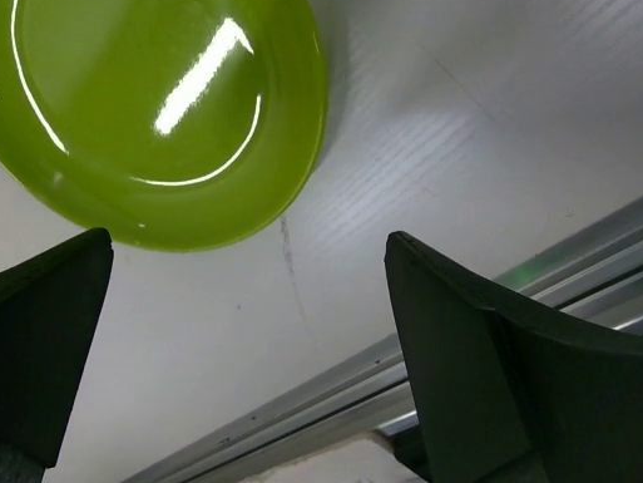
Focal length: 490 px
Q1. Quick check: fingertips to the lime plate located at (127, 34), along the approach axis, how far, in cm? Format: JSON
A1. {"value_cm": 7.2}

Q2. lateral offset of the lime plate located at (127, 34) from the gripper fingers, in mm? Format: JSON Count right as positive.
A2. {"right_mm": -44}

